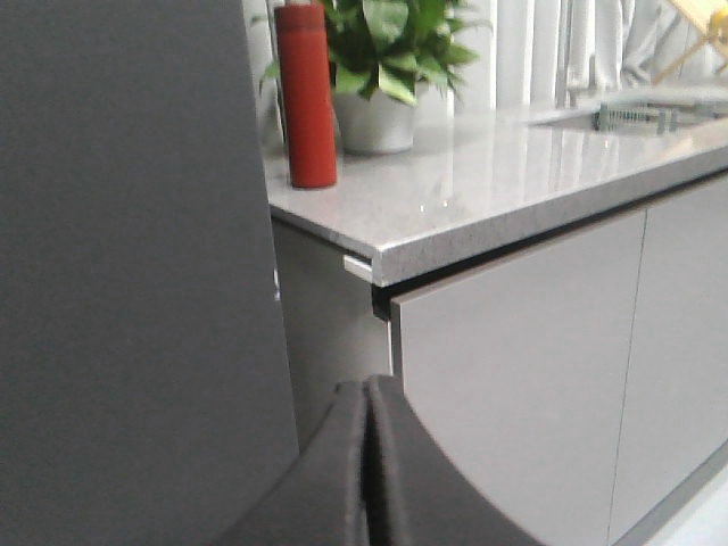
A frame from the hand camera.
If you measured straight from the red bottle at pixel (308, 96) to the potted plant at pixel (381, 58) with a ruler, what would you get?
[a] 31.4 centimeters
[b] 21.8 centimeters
b
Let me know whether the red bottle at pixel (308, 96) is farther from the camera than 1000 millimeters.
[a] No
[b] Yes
a
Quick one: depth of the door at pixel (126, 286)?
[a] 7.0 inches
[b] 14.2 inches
b
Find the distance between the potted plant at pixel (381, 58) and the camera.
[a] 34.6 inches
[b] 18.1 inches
a
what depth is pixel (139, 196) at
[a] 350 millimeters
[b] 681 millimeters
a
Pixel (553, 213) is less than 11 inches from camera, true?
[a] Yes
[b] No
b
